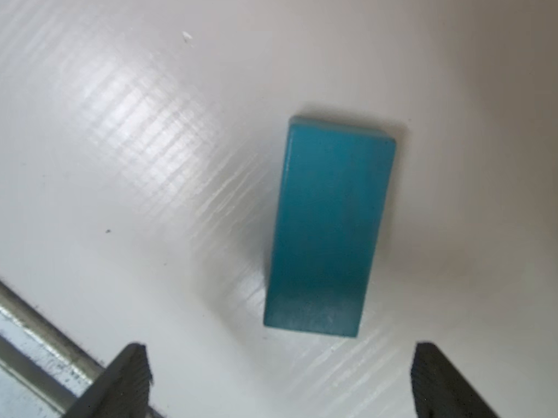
The teal rectangular block at pixel (339, 158) — how wide is it in reality?
[a] 47 mm [b] 20 mm [c] 31 mm
[c]
I'd like the distance from the camera to the teal rectangular block at pixel (339, 158).
[a] 105 mm [b] 68 mm
[a]
Along its longest axis, how long is the teal rectangular block at pixel (339, 158)?
[a] 63 mm [b] 102 mm
[a]
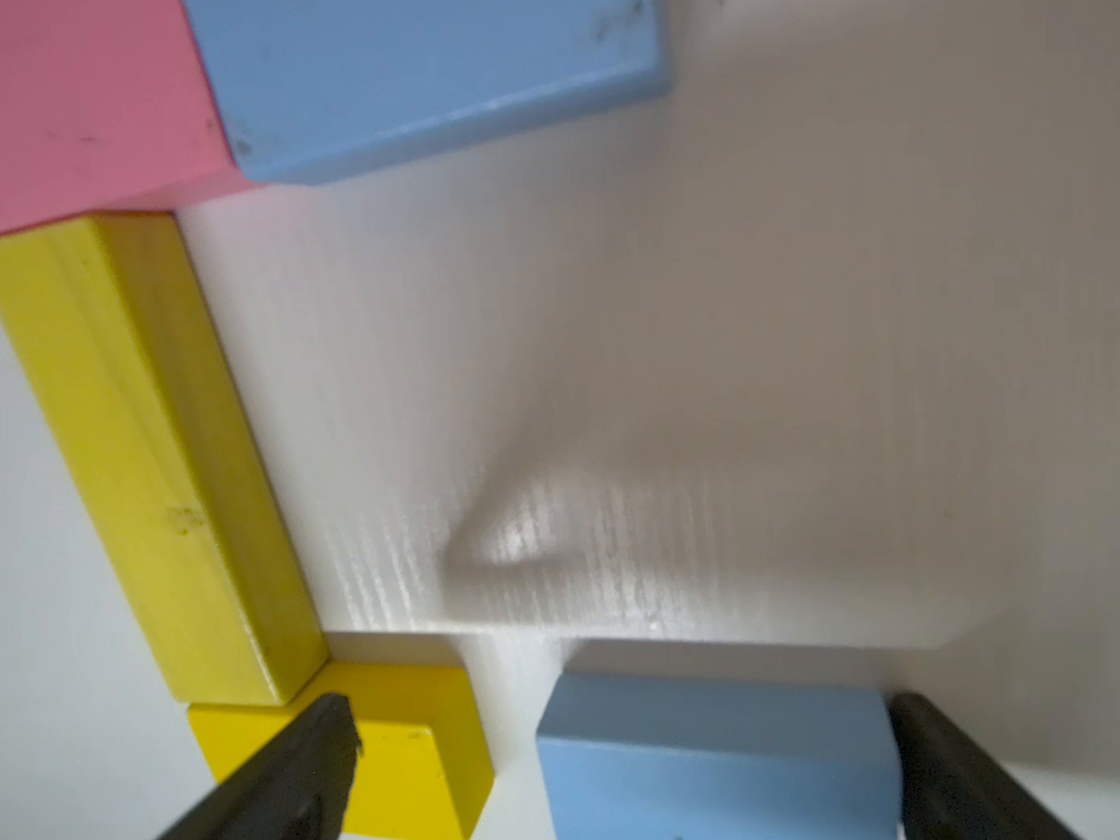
The yellow block at pixel (92, 285) — how wide is it in reality?
[a] 33 mm [b] 16 mm
[a]
I'd like the distance from the camera to the light blue block at pixel (377, 56).
[a] 68 mm [b] 131 mm
[a]
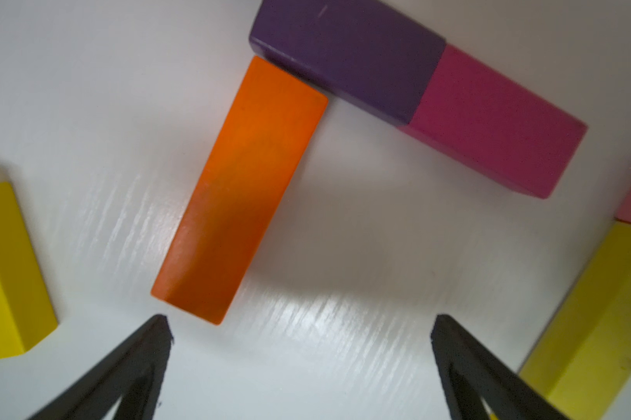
The orange block at pixel (278, 107) — how wide is it in reality?
[a] 29 mm [b] 61 mm
[a]
I'd like the distance from the camera to the purple block at pixel (335, 36).
[a] 136 mm [b] 87 mm
[b]
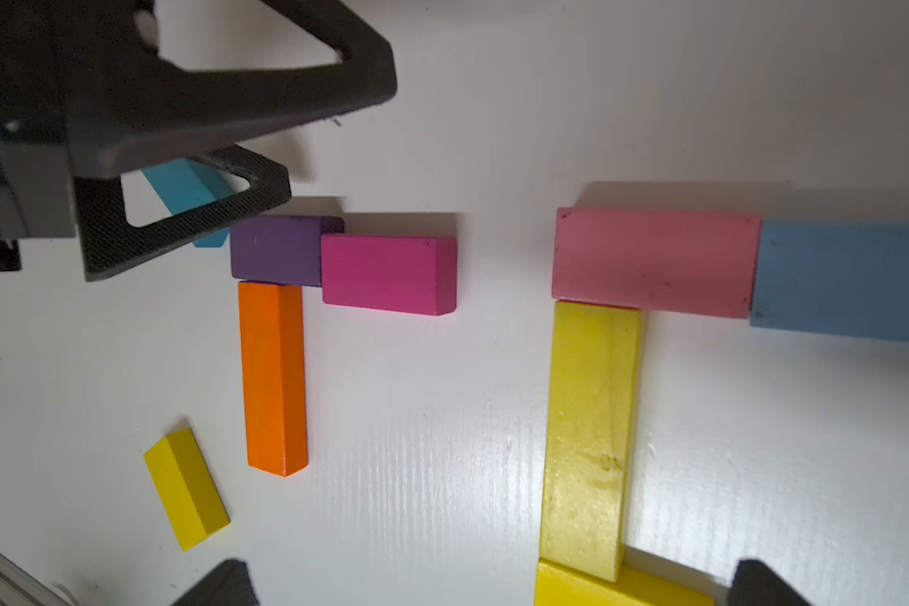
I'd like the distance from the camera to the purple block at pixel (273, 244).
[a] 214 mm [b] 100 mm
[a]
